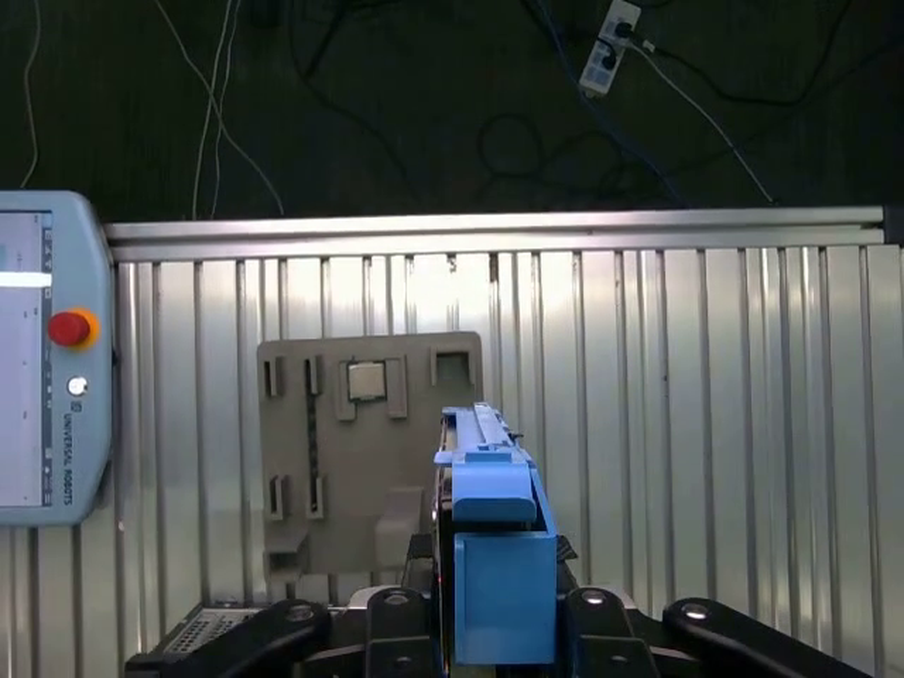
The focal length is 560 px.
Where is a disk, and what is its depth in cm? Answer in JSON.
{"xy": [488, 480], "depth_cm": 12.0}
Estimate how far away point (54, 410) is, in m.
0.490
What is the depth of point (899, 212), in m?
0.535
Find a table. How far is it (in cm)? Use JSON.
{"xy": [706, 424], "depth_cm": 53.5}
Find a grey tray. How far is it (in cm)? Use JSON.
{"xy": [319, 424], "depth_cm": 51.7}
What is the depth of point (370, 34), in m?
1.363
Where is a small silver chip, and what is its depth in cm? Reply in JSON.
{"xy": [367, 379], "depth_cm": 51.1}
